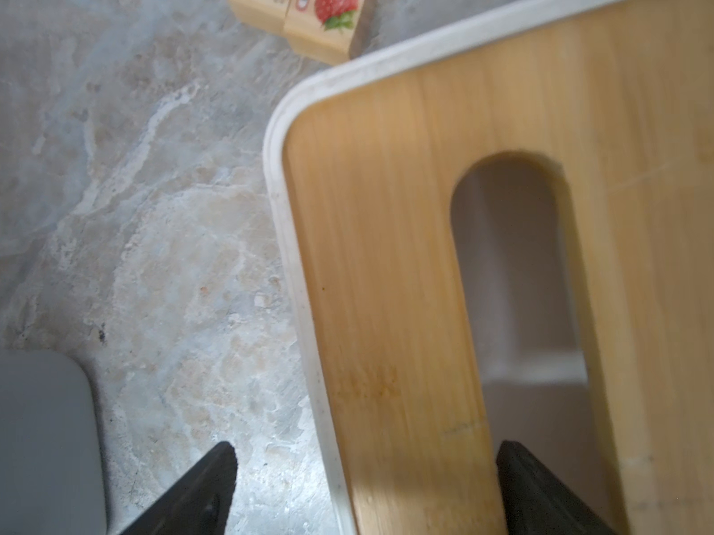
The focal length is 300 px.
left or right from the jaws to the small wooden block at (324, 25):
left
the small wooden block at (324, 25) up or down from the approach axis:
up
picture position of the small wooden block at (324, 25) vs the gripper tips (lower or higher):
higher
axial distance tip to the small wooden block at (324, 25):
0.100 metres
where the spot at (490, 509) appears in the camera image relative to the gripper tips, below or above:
below
